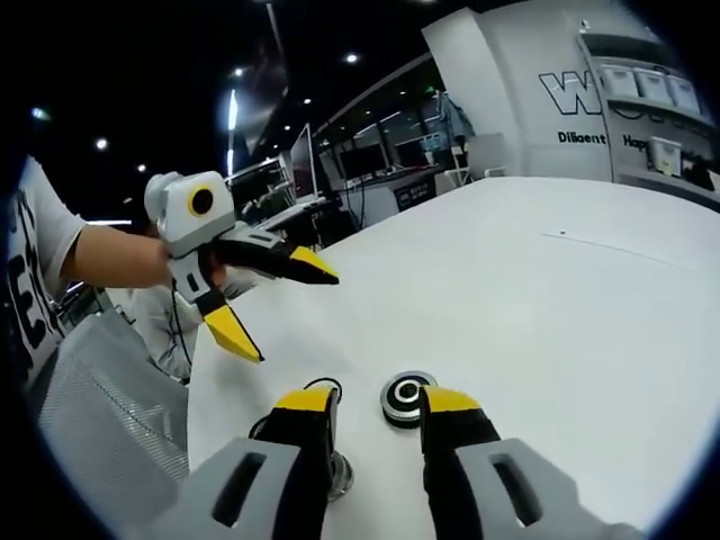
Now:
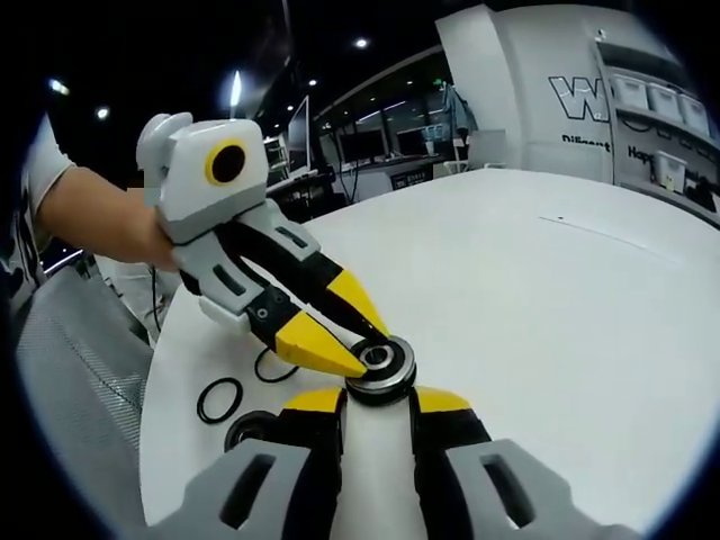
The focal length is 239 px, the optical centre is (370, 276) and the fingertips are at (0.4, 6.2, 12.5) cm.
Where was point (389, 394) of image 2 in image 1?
[413, 421]
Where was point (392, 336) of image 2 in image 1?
[418, 373]
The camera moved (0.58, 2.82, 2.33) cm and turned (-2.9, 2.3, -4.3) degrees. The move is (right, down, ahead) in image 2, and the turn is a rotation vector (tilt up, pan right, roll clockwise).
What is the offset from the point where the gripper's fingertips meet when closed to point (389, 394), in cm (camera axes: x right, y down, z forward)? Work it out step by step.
Same point in image 1: (413, 421)
Lens distortion: too large to triangulate
Estimated depth: about 11.4 cm
Right of the camera: about 1.0 cm
Down from the camera: about 6.1 cm
From the fingertips = (right, down, depth) - fingertips = (1.0, 6.1, 11.4) - (0.4, 6.2, 12.5) = (0.6, -0.1, -1.1) cm
Would the fingertips close on that exact spot? yes
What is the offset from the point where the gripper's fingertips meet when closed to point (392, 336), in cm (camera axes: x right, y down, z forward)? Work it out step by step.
Same point in image 1: (418, 373)
Lens distortion: too large to triangulate
Estimated depth: about 13.9 cm
Right of the camera = (x - centre x) * depth / focal length = (392 - 370) * 13.9 / 239 = 1.3 cm
Down from the camera = (y - centre y) * depth / focal length = (336 - 276) * 13.9 / 239 = 3.5 cm
From the fingertips = (right, down, depth) - fingertips = (1.3, 3.5, 13.9) - (0.4, 6.2, 12.5) = (0.9, -2.7, 1.4) cm
Would the fingertips close on that exact spot? no
